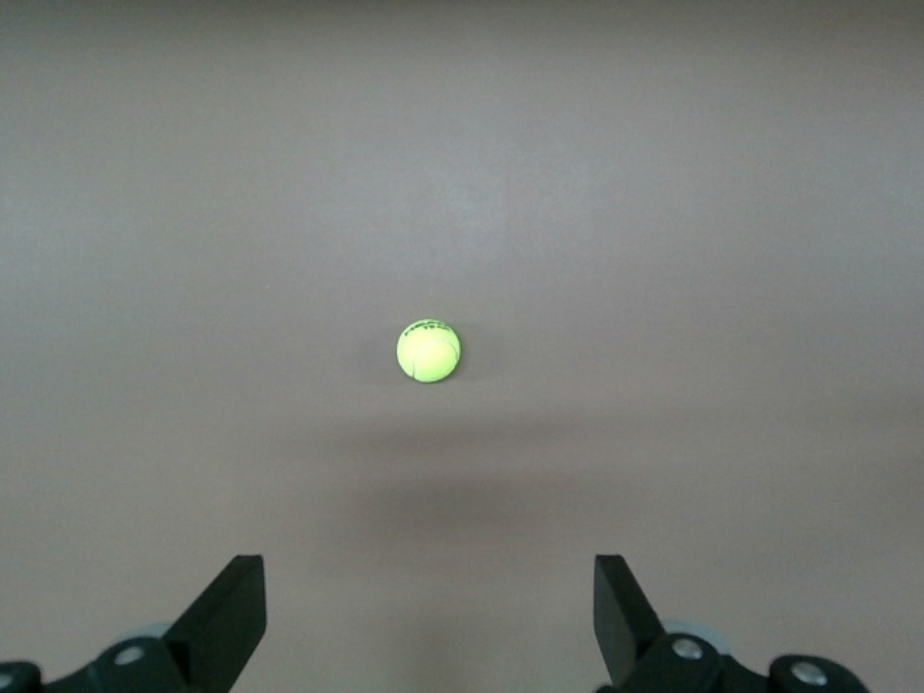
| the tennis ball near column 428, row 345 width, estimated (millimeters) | 65 |
